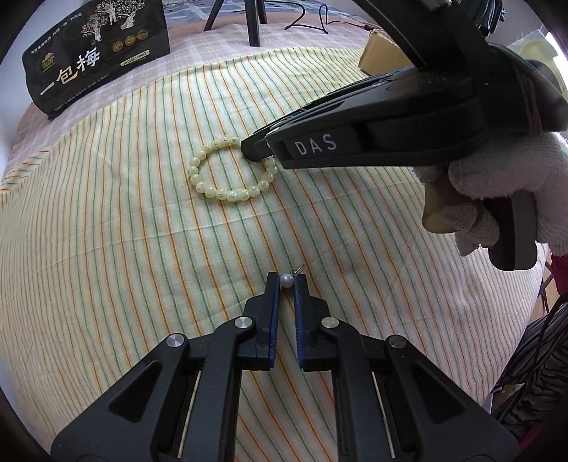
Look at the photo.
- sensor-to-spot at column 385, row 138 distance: 49 mm
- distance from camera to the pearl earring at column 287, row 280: 118 mm
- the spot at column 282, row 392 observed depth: 98 mm
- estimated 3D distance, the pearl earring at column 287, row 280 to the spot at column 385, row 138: 91 mm
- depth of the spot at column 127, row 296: 103 mm
